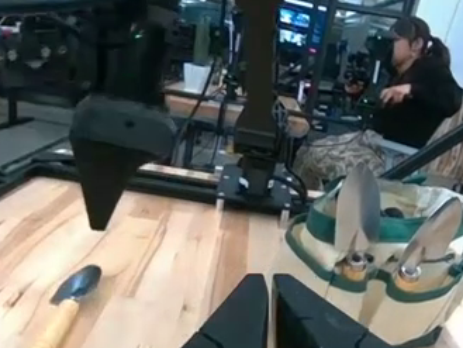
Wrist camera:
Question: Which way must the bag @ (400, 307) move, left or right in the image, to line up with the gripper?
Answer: Left.

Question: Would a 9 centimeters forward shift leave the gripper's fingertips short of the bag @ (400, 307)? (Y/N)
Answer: Y.

